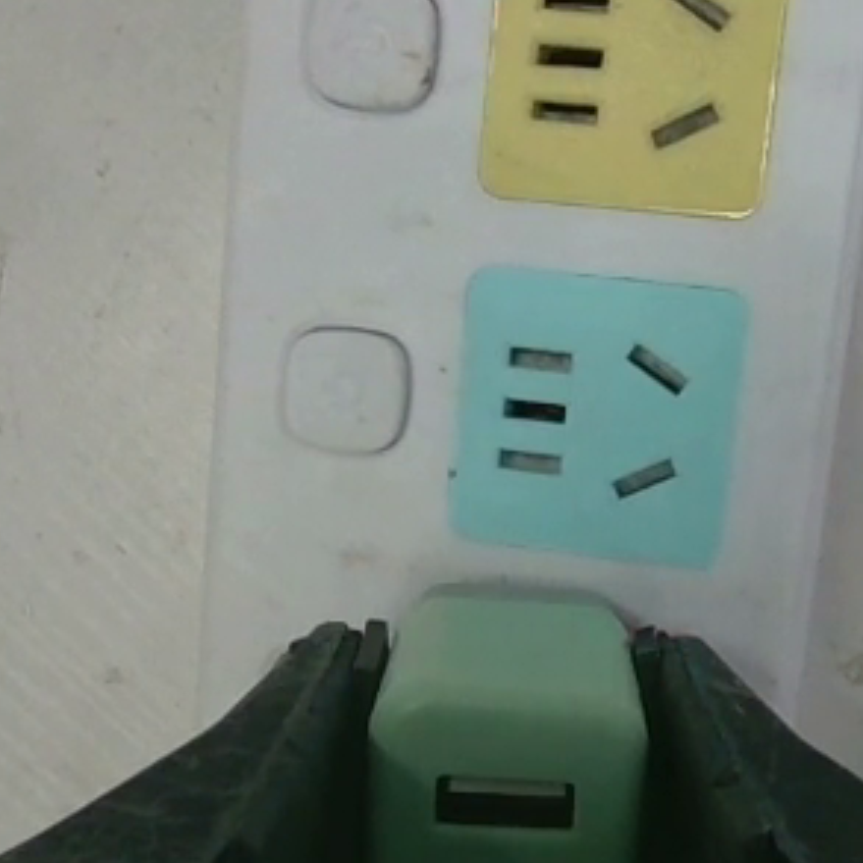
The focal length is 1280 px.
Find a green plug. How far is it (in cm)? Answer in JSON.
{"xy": [511, 717], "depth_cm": 12.2}
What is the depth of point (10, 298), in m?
0.213
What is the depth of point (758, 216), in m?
0.158
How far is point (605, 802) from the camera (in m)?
0.123
